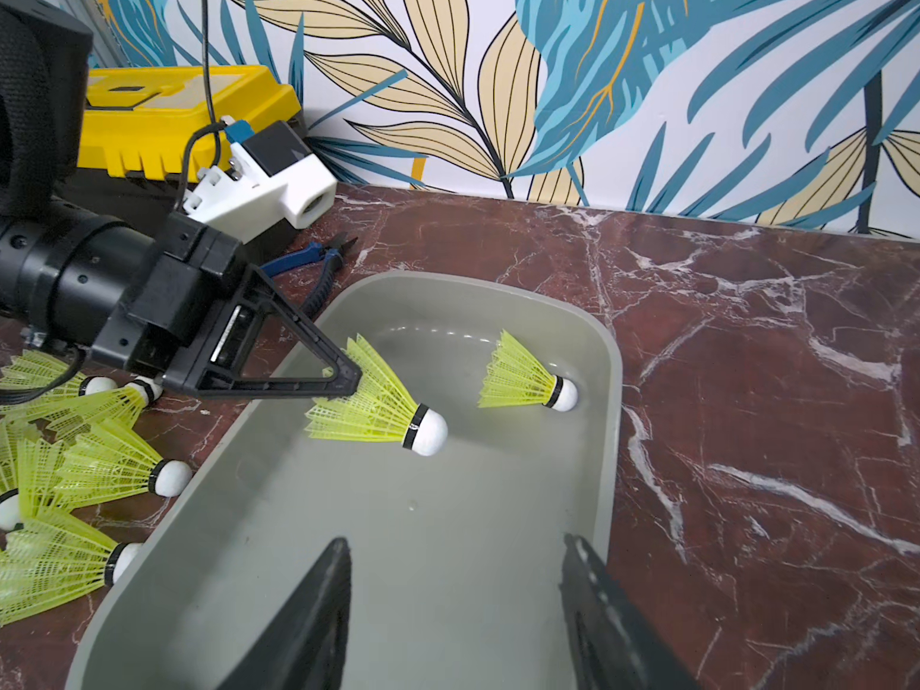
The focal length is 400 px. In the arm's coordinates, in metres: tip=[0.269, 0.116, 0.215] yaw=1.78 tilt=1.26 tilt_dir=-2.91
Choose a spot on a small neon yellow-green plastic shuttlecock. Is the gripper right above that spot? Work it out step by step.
Small neon yellow-green plastic shuttlecock: pixel (62, 560)
Going straight down, the gripper lands at: (482, 684)
Offset right in the picture ≈ -0.291 m
Offset up in the picture ≈ 0.061 m
Picture right, in the arm's axes = (cos(yaw), sin(yaw)) = (cos(1.78), sin(1.78)) = (-0.208, 0.978)
Picture up, in the arm's axes = (-sin(yaw), cos(yaw)) = (-0.978, -0.208)
Move = offset right × picture right + offset up × picture up = -0.291 × (-0.208, 0.978) + 0.061 × (-0.978, -0.208) = (0.001, -0.297) m
New position = tip + move = (0.269, 0.116) + (0.001, -0.297) = (0.270, -0.181) m
Length of the move = √(0.001² + (-0.297)²) = 0.297 m
Lined up (within 0.02 m)? 0.297 ≥ 0.02, so no
